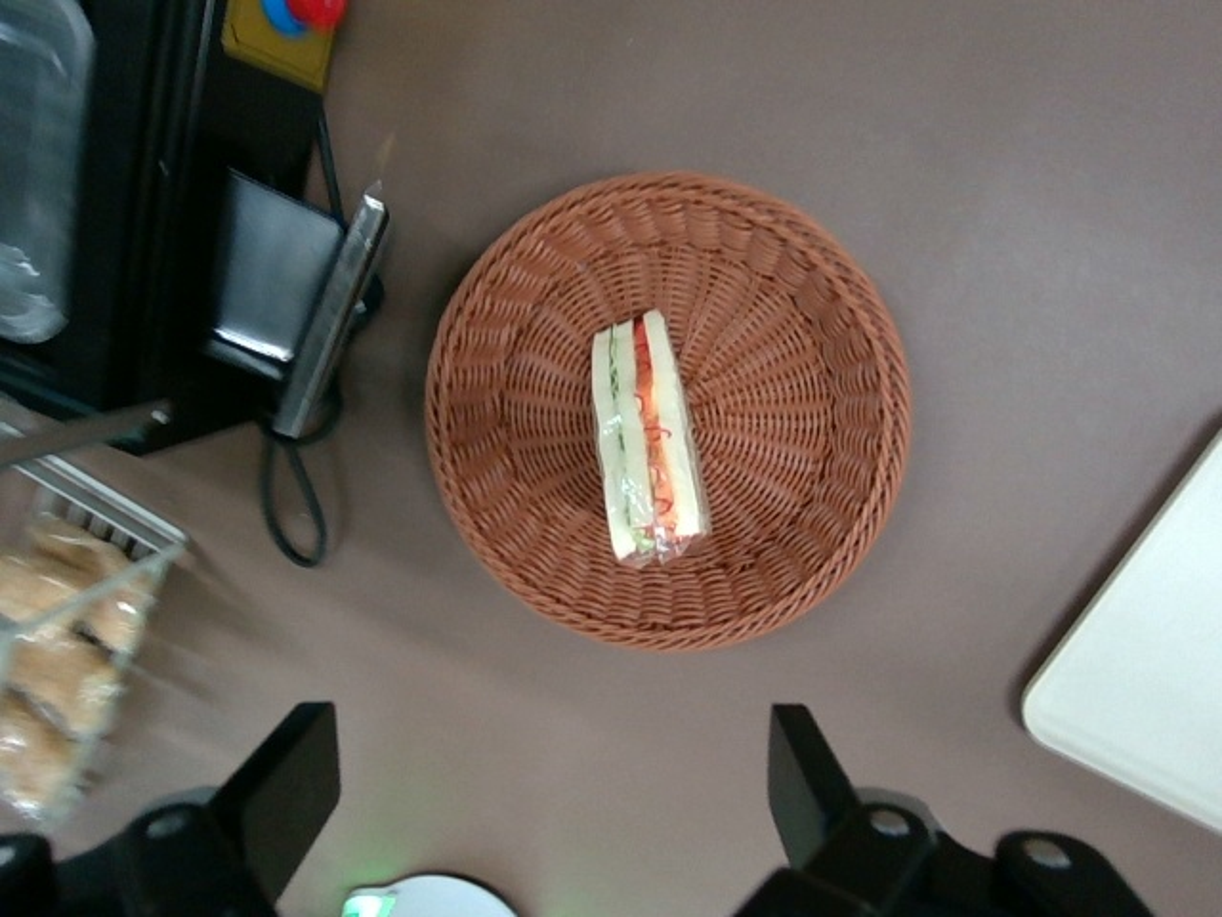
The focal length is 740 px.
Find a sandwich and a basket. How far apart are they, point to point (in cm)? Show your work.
Sandwich: pixel (648, 436), depth ≈ 41.1 cm
Basket: pixel (800, 383), depth ≈ 46.4 cm
Gap across the image ≈ 10.4 cm
Depth gap = 46.4 − 41.1 = 5.3 cm
Straight-line distance = √(gap across the image² + depth gap²) = √(10.4² + 5.3²) = 11.7 cm
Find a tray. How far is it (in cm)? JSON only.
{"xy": [1146, 688], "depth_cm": 49.4}
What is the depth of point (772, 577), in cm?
47.9
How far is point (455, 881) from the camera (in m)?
0.620
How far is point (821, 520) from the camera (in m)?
0.470
